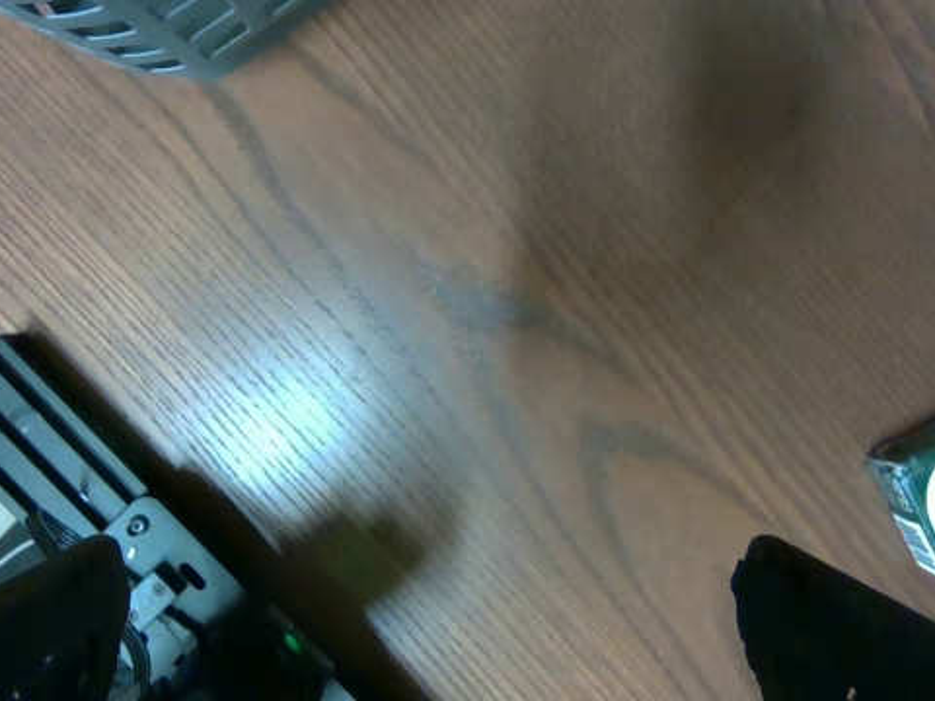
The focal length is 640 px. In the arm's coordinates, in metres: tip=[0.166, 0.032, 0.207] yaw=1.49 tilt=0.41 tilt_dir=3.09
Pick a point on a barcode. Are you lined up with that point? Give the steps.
Barcode: at (916, 538)
Spot straight below the gripper: (430, 396)
Offset right in the picture ≈ 0.231 m
Offset up in the picture ≈ -0.064 m
Picture right, in the arm's axes = (cos(yaw), sin(yaw)) = (cos(1.49), sin(1.49)) = (0.081, 0.997)
Picture up, in the arm's axes = (-sin(yaw), cos(yaw)) = (-0.997, 0.081)
Move = offset right * picture right + offset up * picture up = 0.231 * (0.081, 0.997) + (-0.064) * (-0.997, 0.081) = (0.083, 0.225) m
New position = tip + move = (0.166, 0.032) + (0.083, 0.225) = (0.249, 0.257) m
Length of the move = sqrt(0.083^2 + 0.225^2) = 0.240 m
Lined up (within 0.02 m)? 0.240 >= 0.02, so no
